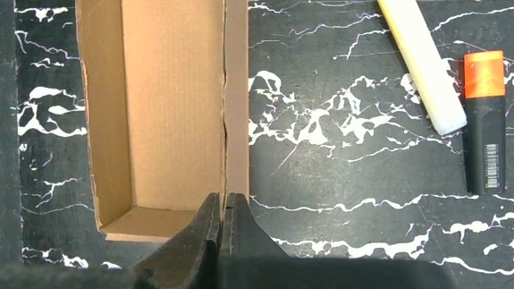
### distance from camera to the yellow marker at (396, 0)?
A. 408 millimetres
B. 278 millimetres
B

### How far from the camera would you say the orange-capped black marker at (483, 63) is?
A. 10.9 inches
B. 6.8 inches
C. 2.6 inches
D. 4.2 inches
A

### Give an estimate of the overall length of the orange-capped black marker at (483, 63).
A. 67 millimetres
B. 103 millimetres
B

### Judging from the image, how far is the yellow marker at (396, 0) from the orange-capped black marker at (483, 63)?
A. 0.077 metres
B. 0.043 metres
A

